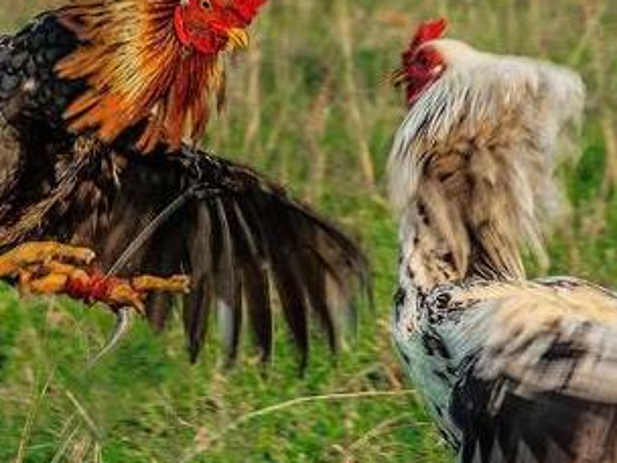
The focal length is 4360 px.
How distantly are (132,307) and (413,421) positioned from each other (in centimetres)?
156

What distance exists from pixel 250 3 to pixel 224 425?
1.23 m

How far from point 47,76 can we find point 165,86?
0.27 metres

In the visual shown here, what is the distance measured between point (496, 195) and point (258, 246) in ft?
4.48

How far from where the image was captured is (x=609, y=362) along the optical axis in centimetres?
778

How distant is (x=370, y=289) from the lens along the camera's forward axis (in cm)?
1011

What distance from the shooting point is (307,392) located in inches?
444

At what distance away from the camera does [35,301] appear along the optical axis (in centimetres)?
1239

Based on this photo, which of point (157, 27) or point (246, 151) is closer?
point (157, 27)

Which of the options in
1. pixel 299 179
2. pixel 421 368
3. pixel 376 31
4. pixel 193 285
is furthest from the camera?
pixel 376 31

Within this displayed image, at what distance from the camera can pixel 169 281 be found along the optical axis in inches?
368

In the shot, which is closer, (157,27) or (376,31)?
(157,27)

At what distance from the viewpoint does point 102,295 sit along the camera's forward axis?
932 centimetres

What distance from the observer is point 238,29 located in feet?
31.8

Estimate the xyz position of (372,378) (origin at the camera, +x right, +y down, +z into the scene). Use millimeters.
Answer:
(167, 384, 11399)

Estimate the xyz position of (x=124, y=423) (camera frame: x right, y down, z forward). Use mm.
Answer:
(-456, 476, 10838)

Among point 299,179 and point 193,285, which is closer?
point 193,285

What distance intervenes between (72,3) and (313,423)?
1628 millimetres

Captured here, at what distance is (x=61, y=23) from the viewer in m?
9.61

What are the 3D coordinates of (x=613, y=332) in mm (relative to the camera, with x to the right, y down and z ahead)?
(561, 185, 8020)

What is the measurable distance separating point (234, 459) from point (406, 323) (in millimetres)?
1619

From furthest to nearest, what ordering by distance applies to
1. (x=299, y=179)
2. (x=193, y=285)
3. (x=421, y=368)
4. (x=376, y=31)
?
1. (x=376, y=31)
2. (x=299, y=179)
3. (x=193, y=285)
4. (x=421, y=368)

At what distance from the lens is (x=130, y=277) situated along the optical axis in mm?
10387
